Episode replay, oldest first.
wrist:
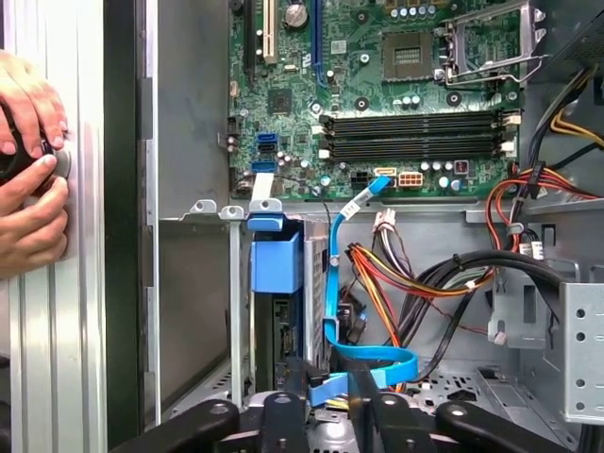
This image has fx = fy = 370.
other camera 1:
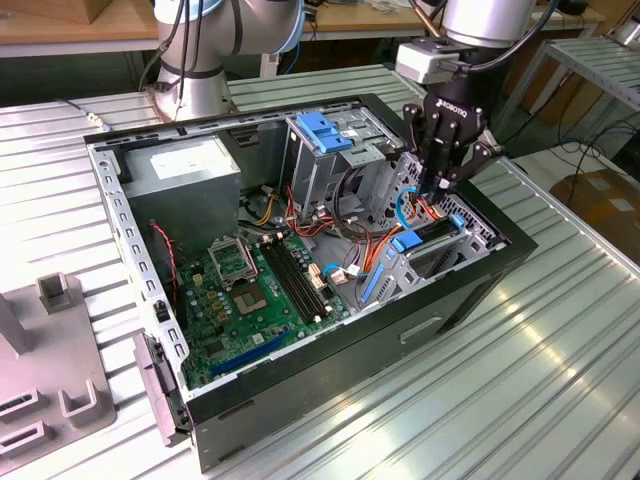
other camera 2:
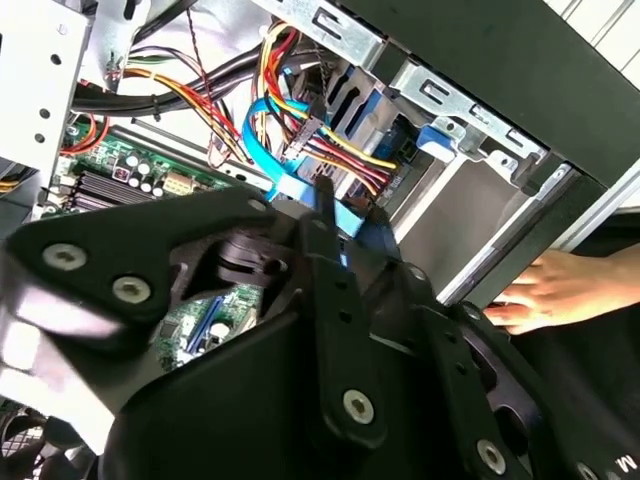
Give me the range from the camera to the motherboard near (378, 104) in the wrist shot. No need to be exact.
Approx. 0.32 m.

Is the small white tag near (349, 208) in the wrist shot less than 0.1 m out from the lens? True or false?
False.

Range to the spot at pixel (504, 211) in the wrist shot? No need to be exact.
Approx. 0.30 m.

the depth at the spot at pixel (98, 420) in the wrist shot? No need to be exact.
Approx. 0.40 m.

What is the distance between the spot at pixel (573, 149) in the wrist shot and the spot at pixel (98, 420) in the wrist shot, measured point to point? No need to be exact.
Approx. 0.53 m.

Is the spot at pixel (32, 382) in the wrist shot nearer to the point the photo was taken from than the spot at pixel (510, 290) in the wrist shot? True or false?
False.

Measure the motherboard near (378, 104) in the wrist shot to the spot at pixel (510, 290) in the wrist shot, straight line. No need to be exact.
Approx. 0.18 m.

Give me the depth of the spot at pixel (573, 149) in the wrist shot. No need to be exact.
Approx. 0.30 m.

